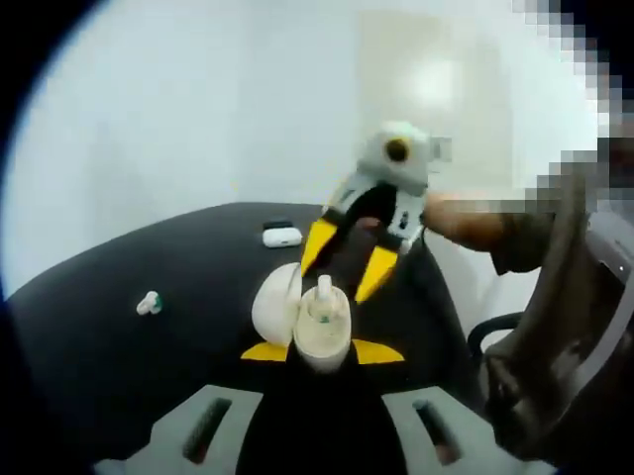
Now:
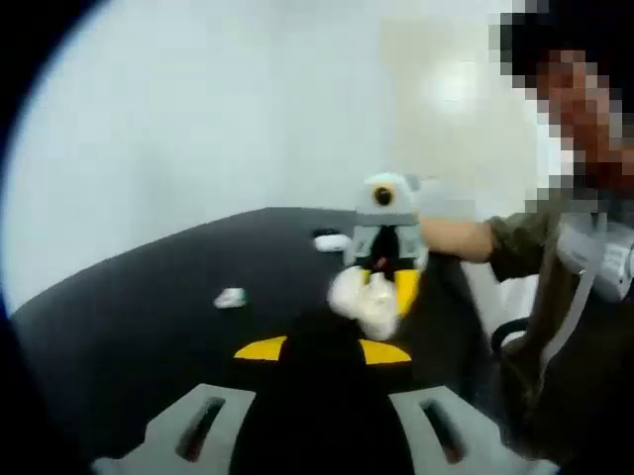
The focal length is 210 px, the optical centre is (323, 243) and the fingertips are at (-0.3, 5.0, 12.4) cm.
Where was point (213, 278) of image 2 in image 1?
[141, 281]
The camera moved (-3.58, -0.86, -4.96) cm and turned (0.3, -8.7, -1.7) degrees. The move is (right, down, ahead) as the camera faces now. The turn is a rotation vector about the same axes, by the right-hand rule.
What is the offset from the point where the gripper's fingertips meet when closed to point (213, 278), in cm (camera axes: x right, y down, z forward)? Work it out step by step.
In image 1: (141, 281)
Lens distortion: too large to triangulate
Estimated depth: about 25.9 cm
Right of the camera: about -15.2 cm
Down from the camera: about 4.8 cm
From the fingertips = (right, down, depth) - fingertips = (-15.2, 4.8, 25.9) - (-0.3, 5.0, 12.4) = (-14.9, -0.2, 13.5) cm
Is that point where the fingertips would close? no
